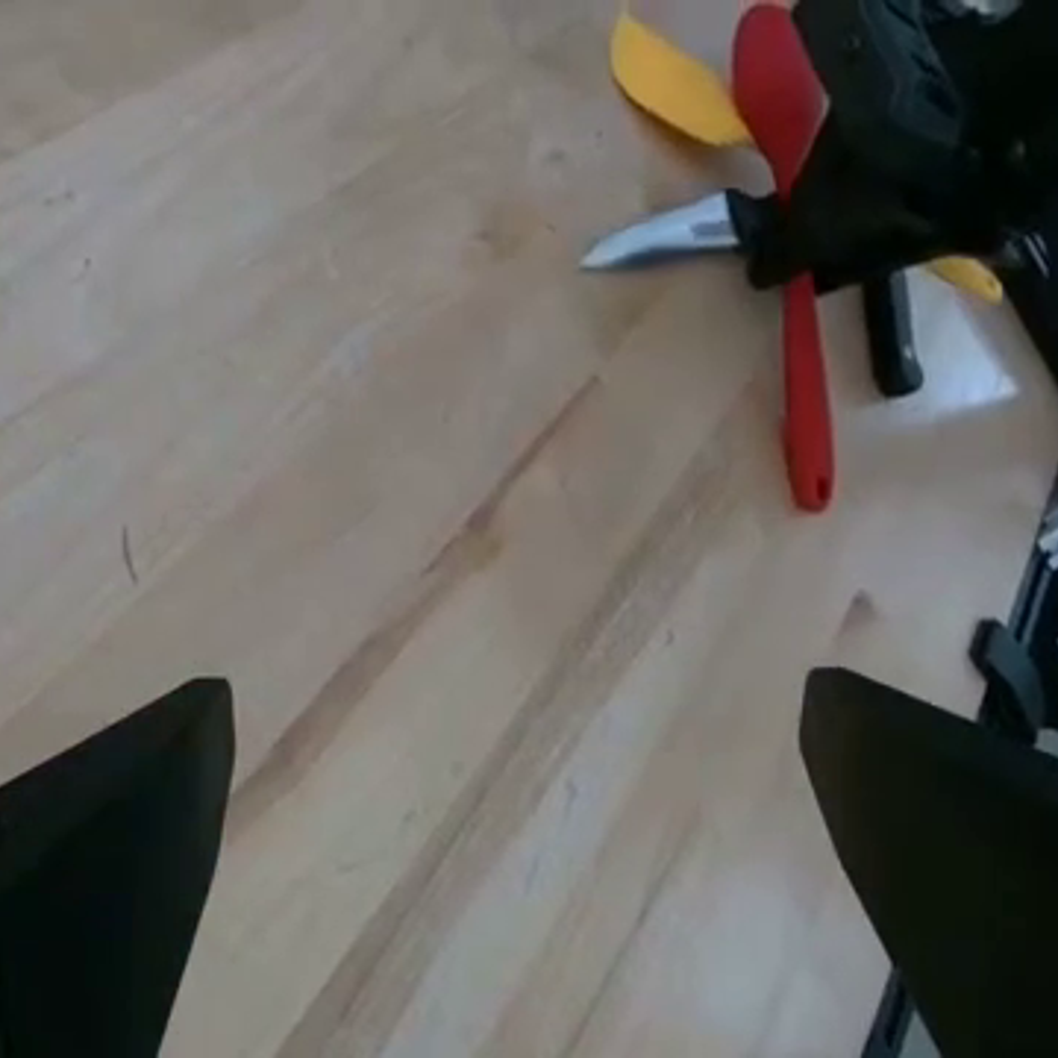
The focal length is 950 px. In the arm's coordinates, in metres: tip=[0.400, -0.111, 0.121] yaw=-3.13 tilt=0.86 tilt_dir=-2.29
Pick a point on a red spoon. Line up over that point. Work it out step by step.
Red spoon: at (806, 407)
Where the gripper would land: (122, 742)
Error right in the picture ≈ 0.243 m
Error up in the picture ≈ 0.128 m
Picture right, in the arm's axes = (cos(yaw), sin(yaw)) = (cos(-3.13), sin(-3.13)) = (-1.000, -0.012)
Picture up, in the arm's axes = (-sin(yaw), cos(yaw)) = (0.012, -1.000)
Move = error right × picture right + error up × picture up = 0.243 × (-1.000, -0.012) + 0.128 × (0.012, -1.000) = (-0.241, -0.131) m
Target = tip + move = (0.400, -0.111) + (-0.241, -0.131) = (0.159, -0.242) m
Length of the move = √((-0.241)² + (-0.131)²) = 0.274 m
Lined up to begin with (within 0.02 m)? 0.274 ≥ 0.02, so no
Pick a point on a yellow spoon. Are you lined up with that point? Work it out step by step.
Yellow spoon: at (677, 77)
Where the gripper would land: (122, 742)
Error right in the picture ≈ 0.187 m
Error up in the picture ≈ 0.250 m
Picture right, in the arm's axes = (cos(yaw), sin(yaw)) = (cos(-3.13), sin(-3.13)) = (-1.000, -0.012)
Picture up, in the arm's axes = (-sin(yaw), cos(yaw)) = (0.012, -1.000)
Move = error right × picture right + error up × picture up = 0.187 × (-1.000, -0.012) + 0.250 × (0.012, -1.000) = (-0.184, -0.252) m
Target = tip + move = (0.400, -0.111) + (-0.184, -0.252) = (0.216, -0.363) m
Length of the move = √((-0.184)² + (-0.252)²) = 0.312 m
Lined up (within 0.02 m)? 0.312 ≥ 0.02, so no
